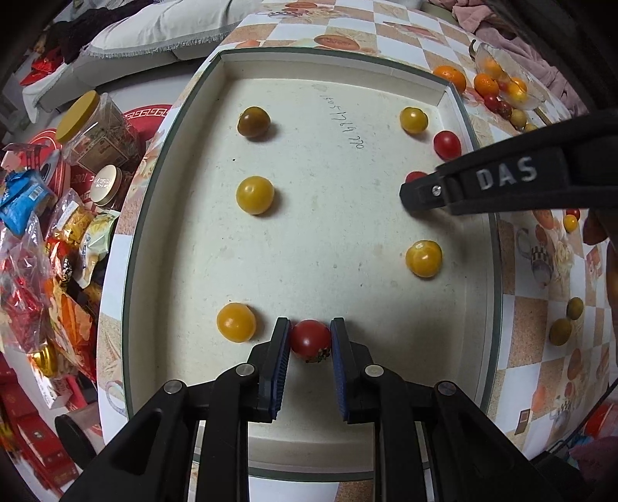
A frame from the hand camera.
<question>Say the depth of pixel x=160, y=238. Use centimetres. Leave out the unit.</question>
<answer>12.7</answer>
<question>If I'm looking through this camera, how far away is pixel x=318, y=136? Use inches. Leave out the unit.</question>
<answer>6.0</answer>
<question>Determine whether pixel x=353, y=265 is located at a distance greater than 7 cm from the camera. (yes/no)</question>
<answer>Yes</answer>
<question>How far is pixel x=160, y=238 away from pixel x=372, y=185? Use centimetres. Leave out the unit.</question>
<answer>14.0</answer>
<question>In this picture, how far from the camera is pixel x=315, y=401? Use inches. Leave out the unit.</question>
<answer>4.8</answer>
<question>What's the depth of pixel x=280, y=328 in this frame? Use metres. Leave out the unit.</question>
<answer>0.110</answer>
